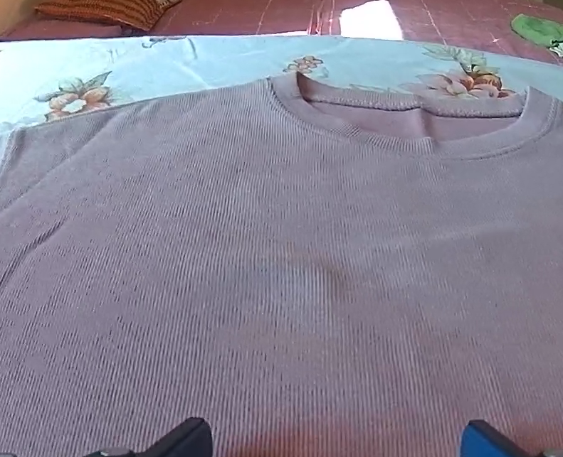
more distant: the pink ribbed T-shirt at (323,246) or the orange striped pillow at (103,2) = the orange striped pillow
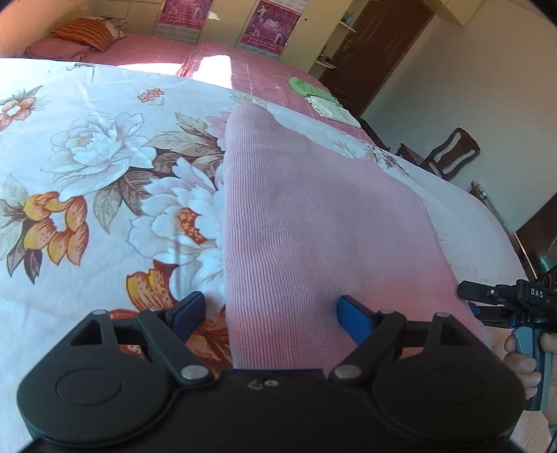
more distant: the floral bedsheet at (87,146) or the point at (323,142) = the point at (323,142)
